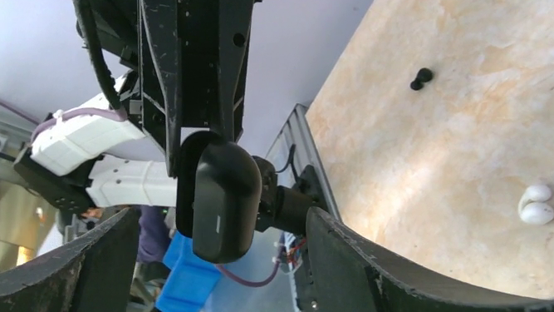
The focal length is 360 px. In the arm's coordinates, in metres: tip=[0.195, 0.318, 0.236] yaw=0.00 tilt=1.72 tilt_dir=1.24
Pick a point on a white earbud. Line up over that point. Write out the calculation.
White earbud: pixel (536, 212)
Where the gripper would land: (225, 215)
Gap right in the picture ≈ 0.041 m
Gap up in the picture ≈ 0.069 m
Picture right, in the arm's axes = (cos(yaw), sin(yaw)) = (cos(0.00), sin(0.00)) = (1.000, 0.000)
Picture up, in the arm's axes = (-sin(yaw), cos(yaw)) = (0.000, 1.000)
Move = gap right · picture right + gap up · picture up = 0.041 · (1.000, 0.000) + 0.069 · (0.000, 1.000) = (0.041, 0.069) m
Target = tip + move = (0.195, 0.318) + (0.041, 0.069) = (0.236, 0.387) m
Length of the move = √(0.041² + 0.069²) = 0.080 m
Lined up before the move (within 0.02 m)? 0.080 ≥ 0.02, so no
